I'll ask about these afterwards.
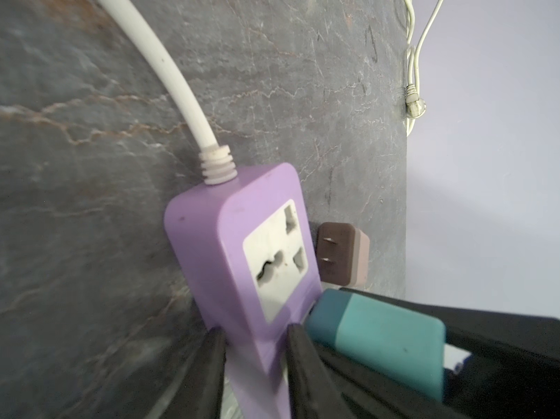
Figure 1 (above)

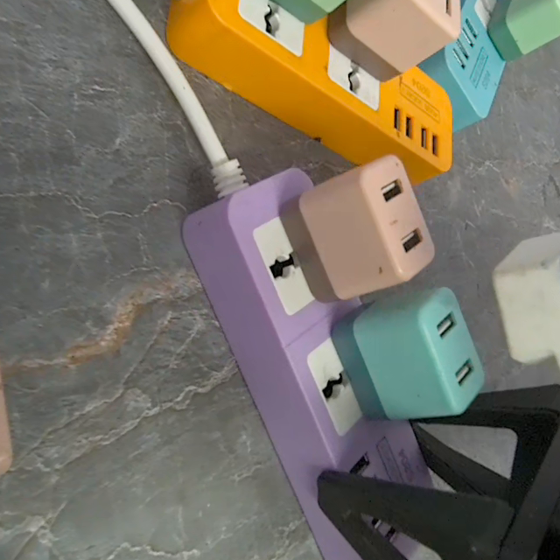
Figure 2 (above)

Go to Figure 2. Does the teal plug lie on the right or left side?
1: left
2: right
2
